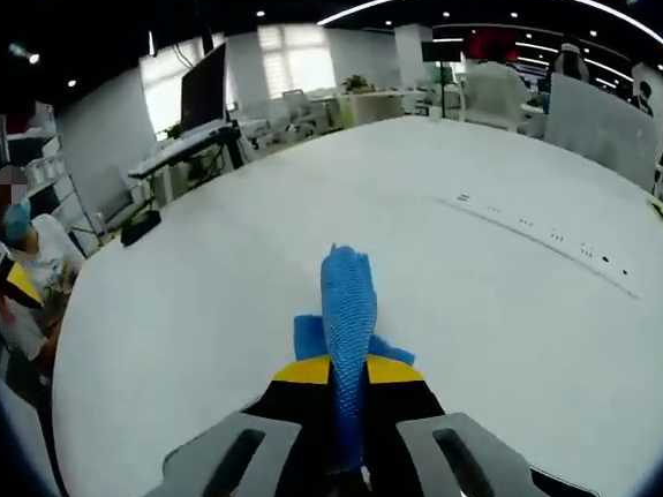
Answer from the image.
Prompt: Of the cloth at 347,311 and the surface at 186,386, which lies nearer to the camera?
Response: The cloth at 347,311.

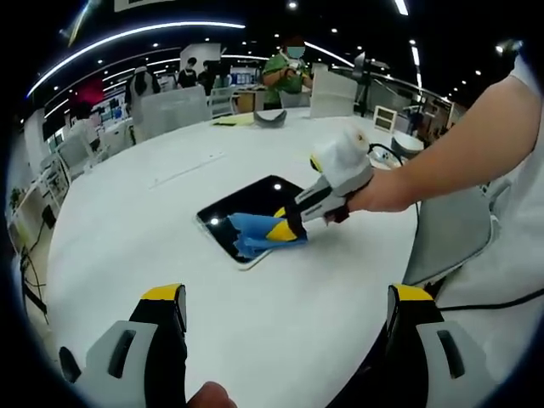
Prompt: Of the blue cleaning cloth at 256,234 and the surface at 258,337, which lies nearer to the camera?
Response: The surface at 258,337.

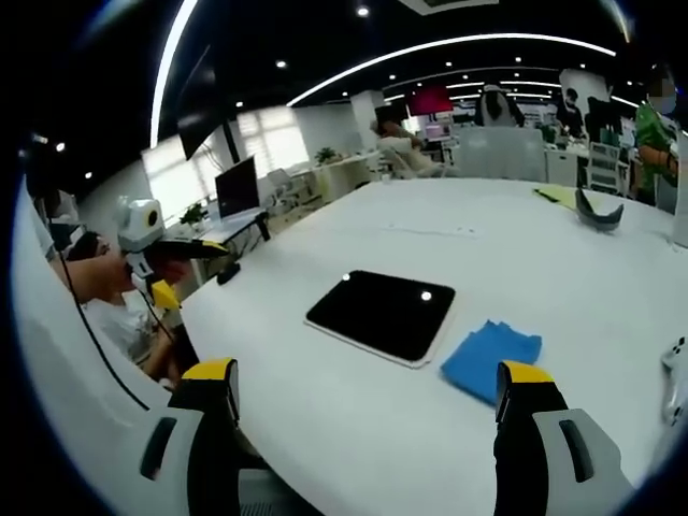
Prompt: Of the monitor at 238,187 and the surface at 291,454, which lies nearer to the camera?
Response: The surface at 291,454.

